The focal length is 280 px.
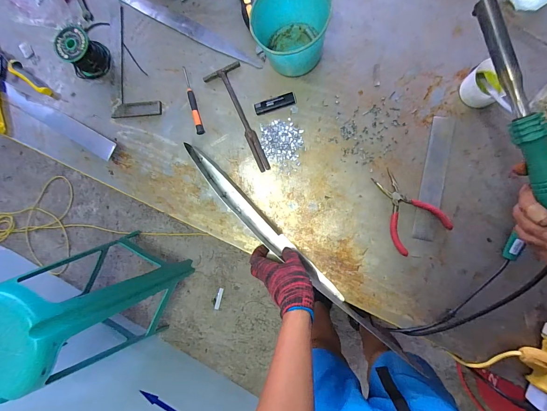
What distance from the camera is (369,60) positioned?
0.53 m

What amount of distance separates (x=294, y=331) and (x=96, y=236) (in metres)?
1.43

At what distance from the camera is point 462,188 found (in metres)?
0.50

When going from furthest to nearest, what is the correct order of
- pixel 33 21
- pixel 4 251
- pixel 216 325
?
pixel 4 251 > pixel 216 325 > pixel 33 21

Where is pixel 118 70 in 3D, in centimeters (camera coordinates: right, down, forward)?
(-33.4, -29.1, 60.6)

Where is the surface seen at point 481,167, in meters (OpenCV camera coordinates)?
(0.368, -0.066, 0.496)

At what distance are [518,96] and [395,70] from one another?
28.8 centimetres

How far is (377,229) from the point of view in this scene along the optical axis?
0.52 metres

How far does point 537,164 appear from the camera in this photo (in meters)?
0.28

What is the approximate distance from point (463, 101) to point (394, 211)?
0.23 meters

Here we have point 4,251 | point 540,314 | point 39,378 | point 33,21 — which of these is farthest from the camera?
point 4,251

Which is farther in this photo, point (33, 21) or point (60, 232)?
point (60, 232)

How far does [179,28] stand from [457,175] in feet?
2.05

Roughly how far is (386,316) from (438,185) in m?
0.26

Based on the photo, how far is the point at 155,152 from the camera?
1.940 feet

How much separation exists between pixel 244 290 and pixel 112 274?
2.168ft

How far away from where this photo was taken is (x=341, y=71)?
1.772 feet

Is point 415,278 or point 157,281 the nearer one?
point 415,278

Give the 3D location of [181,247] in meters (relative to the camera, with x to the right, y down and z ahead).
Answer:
(-0.454, 0.206, 1.382)

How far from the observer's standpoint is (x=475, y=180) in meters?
0.50

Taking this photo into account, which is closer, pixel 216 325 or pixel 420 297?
pixel 420 297

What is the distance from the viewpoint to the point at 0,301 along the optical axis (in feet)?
2.38

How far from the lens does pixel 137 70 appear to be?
60.4 centimetres
